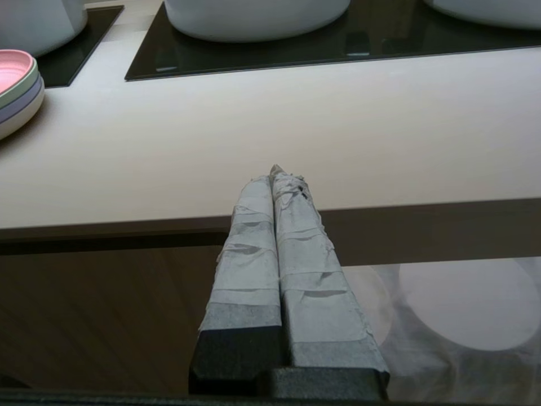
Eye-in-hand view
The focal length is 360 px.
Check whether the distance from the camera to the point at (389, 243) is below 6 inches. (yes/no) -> No.
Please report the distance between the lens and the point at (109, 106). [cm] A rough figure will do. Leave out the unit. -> 43
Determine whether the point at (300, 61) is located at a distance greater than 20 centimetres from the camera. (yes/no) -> Yes.
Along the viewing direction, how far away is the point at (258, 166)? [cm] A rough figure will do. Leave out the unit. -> 34
